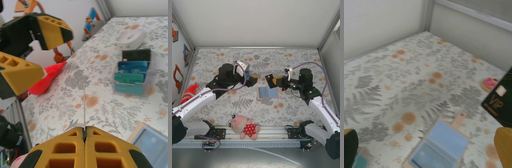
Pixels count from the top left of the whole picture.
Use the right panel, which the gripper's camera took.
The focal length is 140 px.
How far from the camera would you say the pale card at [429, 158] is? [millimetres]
316

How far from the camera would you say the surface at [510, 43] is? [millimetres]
665

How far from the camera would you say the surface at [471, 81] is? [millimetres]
545

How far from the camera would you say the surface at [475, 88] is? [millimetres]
522

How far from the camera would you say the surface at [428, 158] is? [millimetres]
316

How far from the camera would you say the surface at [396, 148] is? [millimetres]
327

